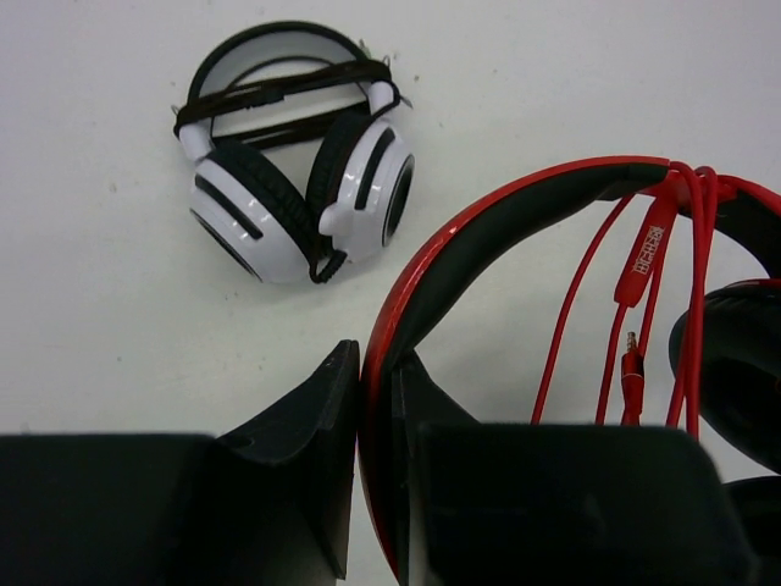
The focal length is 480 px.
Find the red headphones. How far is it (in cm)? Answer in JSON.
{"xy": [727, 369], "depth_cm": 16.9}
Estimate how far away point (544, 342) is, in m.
0.376
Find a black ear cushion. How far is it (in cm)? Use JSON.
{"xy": [239, 159], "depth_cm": 28.0}
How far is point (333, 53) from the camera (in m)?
0.364
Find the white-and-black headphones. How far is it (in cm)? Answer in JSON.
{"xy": [286, 237], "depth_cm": 28.4}
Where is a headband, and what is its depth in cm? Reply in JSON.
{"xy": [543, 198], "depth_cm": 13.6}
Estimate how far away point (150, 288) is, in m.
0.355
